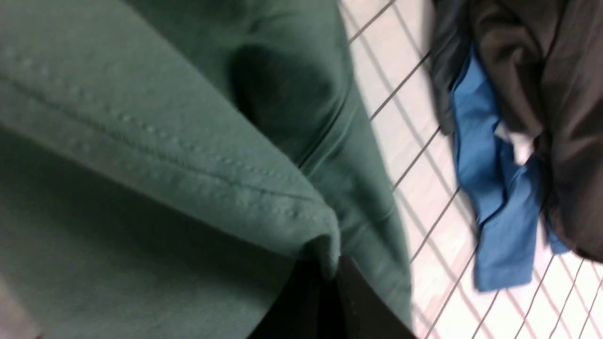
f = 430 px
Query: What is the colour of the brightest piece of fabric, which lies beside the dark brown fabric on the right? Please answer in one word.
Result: Blue
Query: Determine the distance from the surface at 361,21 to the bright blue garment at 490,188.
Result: 16.1 centimeters.
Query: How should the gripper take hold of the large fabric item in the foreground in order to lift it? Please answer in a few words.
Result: Pinch a folded edge firmly.
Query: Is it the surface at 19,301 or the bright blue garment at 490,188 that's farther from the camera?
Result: The bright blue garment at 490,188.
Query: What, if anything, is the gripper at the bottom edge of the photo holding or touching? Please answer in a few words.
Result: A dark greenish piece of fabric.
